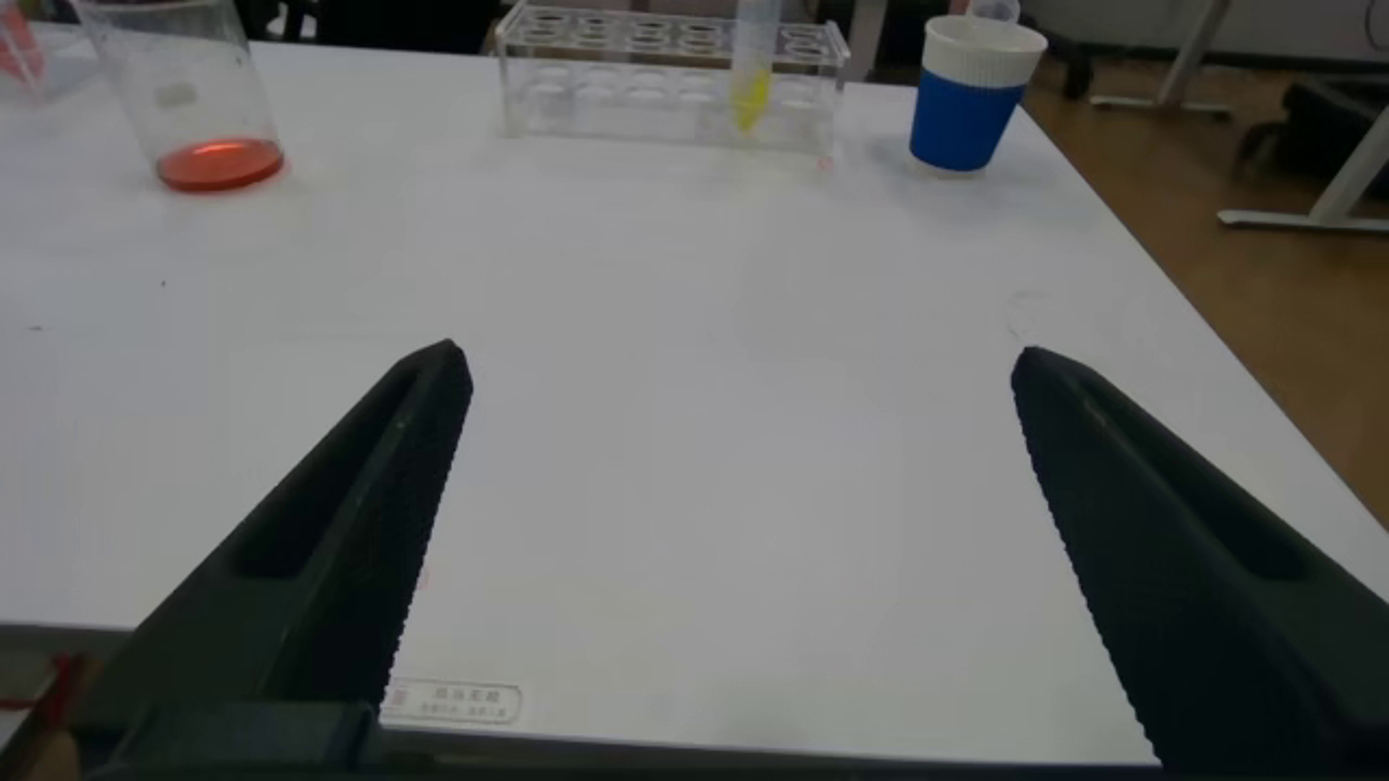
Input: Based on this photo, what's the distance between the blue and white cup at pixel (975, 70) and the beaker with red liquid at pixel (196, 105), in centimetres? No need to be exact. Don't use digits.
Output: forty-seven centimetres
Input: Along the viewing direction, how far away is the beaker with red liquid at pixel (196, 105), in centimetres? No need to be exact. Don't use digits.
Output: thirty-nine centimetres
